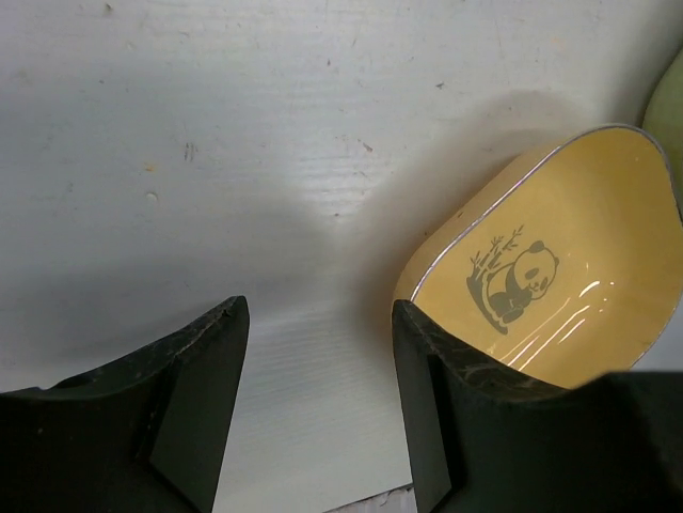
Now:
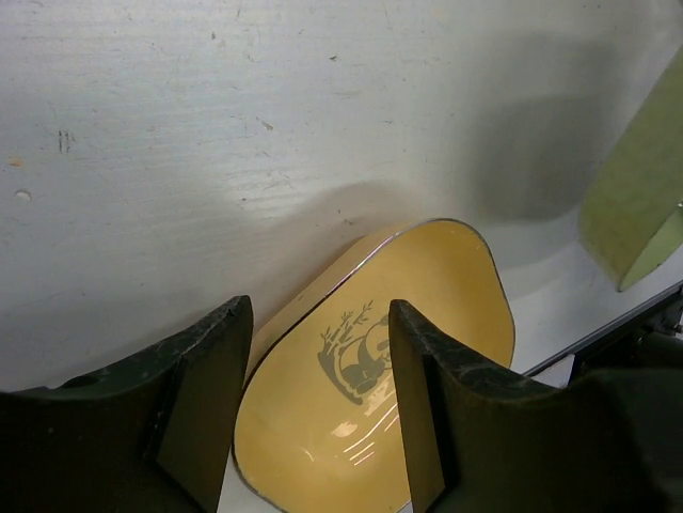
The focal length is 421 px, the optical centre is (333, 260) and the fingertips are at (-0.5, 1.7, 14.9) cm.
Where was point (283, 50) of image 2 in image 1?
[392, 77]
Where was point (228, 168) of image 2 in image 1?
[326, 184]
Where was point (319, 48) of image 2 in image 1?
[427, 75]
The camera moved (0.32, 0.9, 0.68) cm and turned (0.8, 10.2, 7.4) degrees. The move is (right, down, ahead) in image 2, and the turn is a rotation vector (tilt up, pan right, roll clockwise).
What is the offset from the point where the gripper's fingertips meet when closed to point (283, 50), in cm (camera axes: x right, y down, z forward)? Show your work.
Match in image 1: (392, 77)
Lens distortion: small
Without the rotation = (392, 77) rotated by (-0.8, -10.2, -7.4) degrees = (293, 83)
Disparity in y = 83 - 50 = 33 px
Pixels from centre = 83 - 260 = -177 px
Depth = (focal length * move down - pixels from centre * move ahead) / disparity = (421 * 0.9 - (-177) * 0.68) / 33 = (378.9 - (-120.36)) / 33 = 499.26 / 33 = 15.1 cm
Right of the camera = (x - centre x) * depth / focal length = (283 - 333) * 15.1 / 421 = -1.8 cm
Down from the camera = (y - centre y) * depth / focal length = (50 - 260) * 15.1 / 421 = -7.5 cm
From the fingertips = (right, down, depth) - fingertips = (-1.8, -7.5, 15.1) - (-0.5, 1.7, 14.9) = (-1.3, -9.2, 0.2) cm
Between the fingers? no
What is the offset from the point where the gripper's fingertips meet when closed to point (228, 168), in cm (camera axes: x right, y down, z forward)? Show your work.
Match in image 1: (326, 184)
Lens distortion: small
Without the rotation = (326, 184) rotated by (-0.8, -10.2, -7.4) degrees = (241, 195)
Disparity in y = 195 - 168 = 27 px
Pixels from centre = 195 - 260 = -65 px
Depth = (focal length * move down - pixels from centre * move ahead) / disparity = (421 * 0.9 - (-65) * 0.68) / 27 = (378.9 - (-44.2)) / 27 = 423.1 / 27 = 15.7 cm
Right of the camera = (x - centre x) * depth / focal length = (228 - 333) * 15.7 / 421 = -3.9 cm
Down from the camera = (y - centre y) * depth / focal length = (168 - 260) * 15.7 / 421 = -3.4 cm
From the fingertips = (right, down, depth) - fingertips = (-3.9, -3.4, 15.7) - (-0.5, 1.7, 14.9) = (-3.4, -5.1, 0.8) cm
Between the fingers? no
